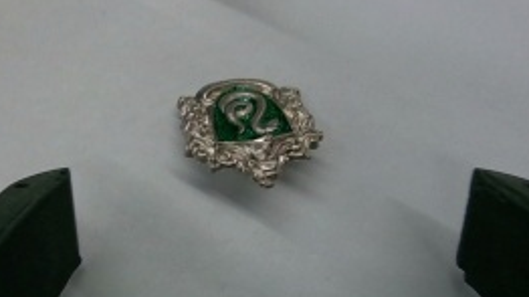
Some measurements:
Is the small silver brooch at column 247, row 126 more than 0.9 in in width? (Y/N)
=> Y
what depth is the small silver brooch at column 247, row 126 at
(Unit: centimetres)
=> 10.7 cm from the camera.
